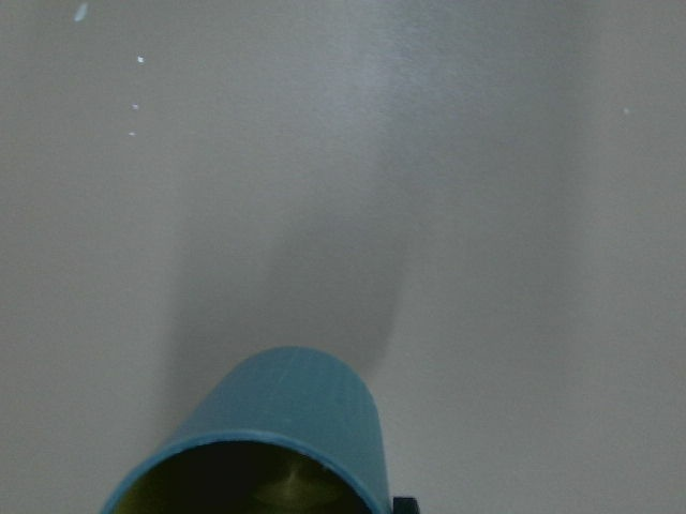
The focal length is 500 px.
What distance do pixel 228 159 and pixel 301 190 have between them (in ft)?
0.158

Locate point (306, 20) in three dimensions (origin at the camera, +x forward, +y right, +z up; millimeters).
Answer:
(299, -23, 142)

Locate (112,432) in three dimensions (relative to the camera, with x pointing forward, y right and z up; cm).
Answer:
(29.2, -13.7, -10.4)

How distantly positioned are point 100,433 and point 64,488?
0.039m

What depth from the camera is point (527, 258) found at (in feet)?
0.922

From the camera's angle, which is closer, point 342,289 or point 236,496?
point 236,496

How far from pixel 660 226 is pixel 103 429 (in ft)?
1.119

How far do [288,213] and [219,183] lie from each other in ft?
0.152

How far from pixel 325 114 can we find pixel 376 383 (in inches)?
6.33

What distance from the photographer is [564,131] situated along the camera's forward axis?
28.4cm

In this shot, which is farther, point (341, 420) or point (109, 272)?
point (109, 272)

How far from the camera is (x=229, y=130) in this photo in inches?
11.75

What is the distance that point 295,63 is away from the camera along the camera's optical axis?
298 millimetres

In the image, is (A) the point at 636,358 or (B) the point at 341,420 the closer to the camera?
(B) the point at 341,420

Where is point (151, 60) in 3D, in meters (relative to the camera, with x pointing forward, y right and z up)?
(0.305, -0.119, 0.120)

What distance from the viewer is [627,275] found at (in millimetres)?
276

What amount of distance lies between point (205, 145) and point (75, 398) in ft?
0.559

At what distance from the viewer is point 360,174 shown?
0.955 feet

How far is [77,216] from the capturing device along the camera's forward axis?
0.302m

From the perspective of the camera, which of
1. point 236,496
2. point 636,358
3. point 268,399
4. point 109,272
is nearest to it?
point 268,399

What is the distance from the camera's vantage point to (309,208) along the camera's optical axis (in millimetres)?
292

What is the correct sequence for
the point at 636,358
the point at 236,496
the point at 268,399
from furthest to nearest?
the point at 636,358 → the point at 236,496 → the point at 268,399

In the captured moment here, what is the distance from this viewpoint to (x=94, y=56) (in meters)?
0.308
